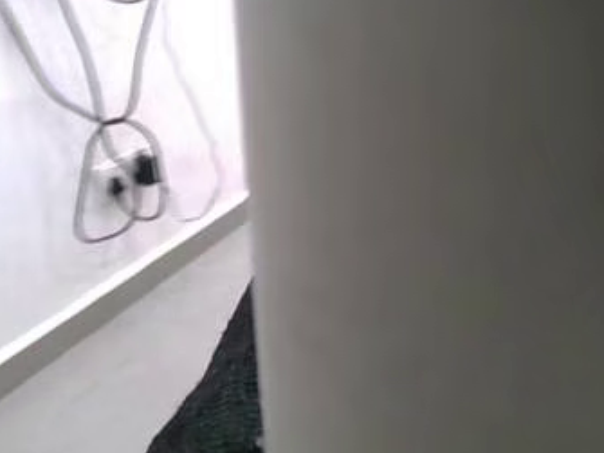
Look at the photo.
How much distance separates the camera from the surface at <264, 58>?
A: 2.2 in
B: 4.1 in
A: 2.2 in
How much distance separates the camera from the surface at <440, 305>?
A: 4.1 in
B: 2.1 in
C: 7.8 in
B: 2.1 in
How much distance separates the camera from the surface at <419, 33>?
A: 3.0 in
B: 1.9 in
B: 1.9 in
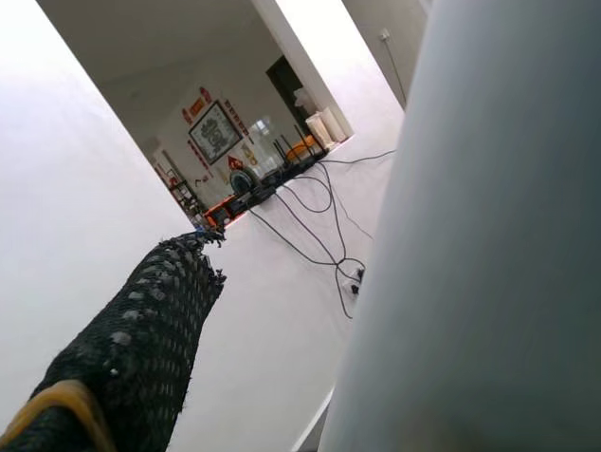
How much distance separates the camera from the surface at <439, 186>?
A: 5.9 in
B: 3.9 in
B: 3.9 in
How much distance separates the camera from the surface at <524, 397>?
A: 2.2 in
B: 3.4 in
C: 5.2 in
B: 3.4 in
How much distance separates the camera from the surface at <157, 275>?
A: 2.2 in
B: 3.1 in
B: 3.1 in
